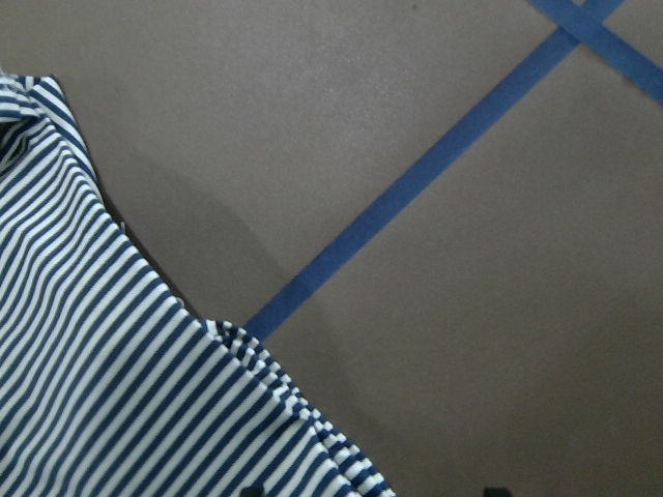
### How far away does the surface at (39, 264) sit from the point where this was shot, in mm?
~192 millimetres

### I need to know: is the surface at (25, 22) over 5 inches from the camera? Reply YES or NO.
YES

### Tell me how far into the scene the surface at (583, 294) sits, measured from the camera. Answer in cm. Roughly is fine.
~16 centimetres

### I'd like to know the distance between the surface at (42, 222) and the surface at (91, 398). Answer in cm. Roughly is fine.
~8 centimetres

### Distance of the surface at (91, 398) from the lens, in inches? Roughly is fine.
~7 inches

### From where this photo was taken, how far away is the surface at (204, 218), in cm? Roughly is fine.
~20 centimetres

